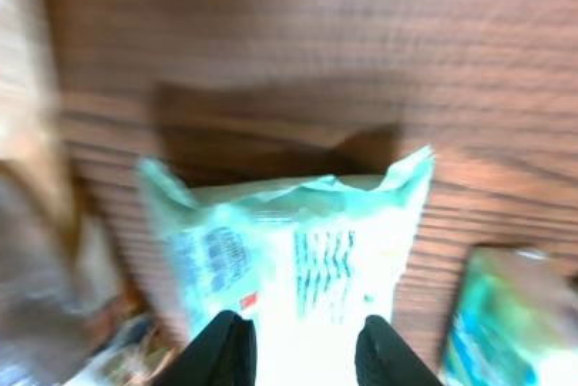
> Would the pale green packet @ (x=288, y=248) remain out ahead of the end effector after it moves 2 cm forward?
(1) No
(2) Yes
2
